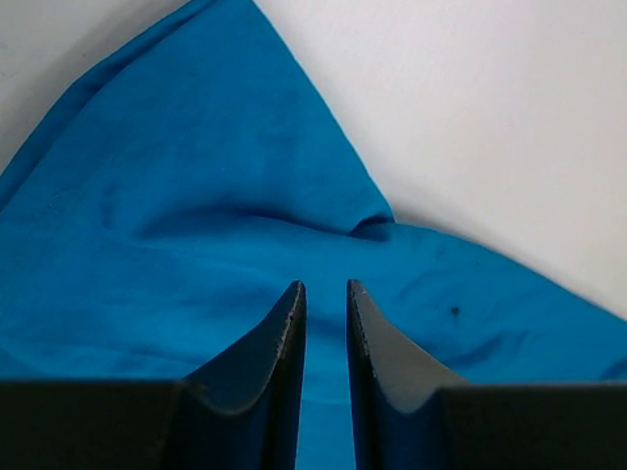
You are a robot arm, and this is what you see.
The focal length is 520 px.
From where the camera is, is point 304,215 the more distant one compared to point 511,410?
yep

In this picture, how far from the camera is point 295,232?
approx. 231 millimetres

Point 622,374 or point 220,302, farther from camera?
point 622,374

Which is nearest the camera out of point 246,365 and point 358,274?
point 246,365

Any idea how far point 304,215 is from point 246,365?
approx. 152 millimetres

